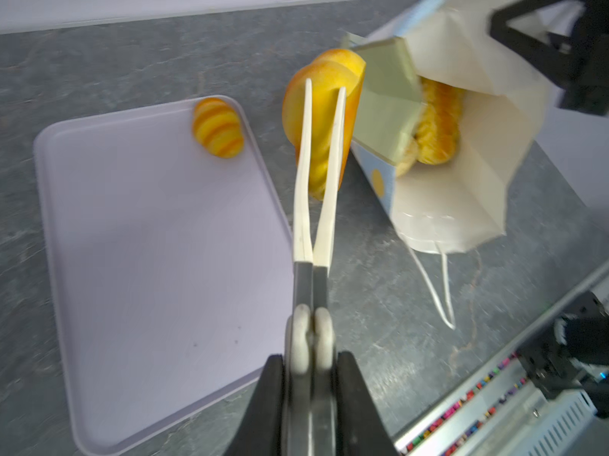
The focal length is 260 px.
**Question:** Is the spot at pixel x=24, y=110 more than 22 in from where the picture was taken?
**Answer:** Nope

**Question:** The spot at pixel x=185, y=192 — depth?
**Answer:** About 14.0 in

**Question:** Which is further off, the spot at pixel x=166, y=65 or the spot at pixel x=480, y=415?
**Answer:** The spot at pixel x=166, y=65

**Question:** How far from the camera would you say the spot at pixel x=496, y=292 is?
**Answer:** About 15.9 in

**Question:** What is the depth value of the spot at pixel x=532, y=231?
**Answer:** About 18.2 in

